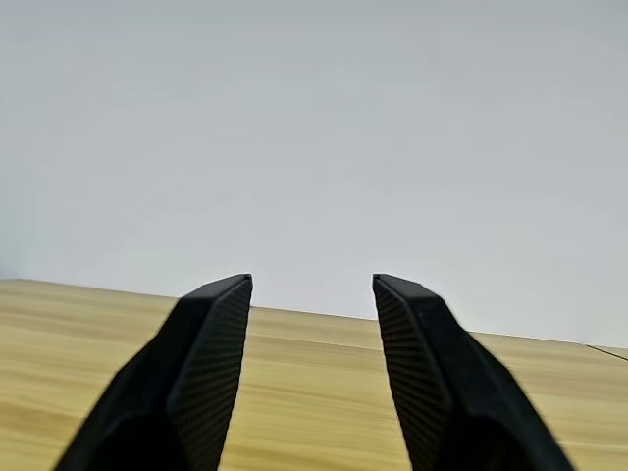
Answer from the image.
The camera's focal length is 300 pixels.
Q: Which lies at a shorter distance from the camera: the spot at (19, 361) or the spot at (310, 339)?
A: The spot at (19, 361)
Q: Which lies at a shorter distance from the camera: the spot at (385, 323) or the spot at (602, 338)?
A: The spot at (385, 323)
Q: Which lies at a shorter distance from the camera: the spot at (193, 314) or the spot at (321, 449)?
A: The spot at (193, 314)
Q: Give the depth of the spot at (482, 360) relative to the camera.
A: 6.1 cm
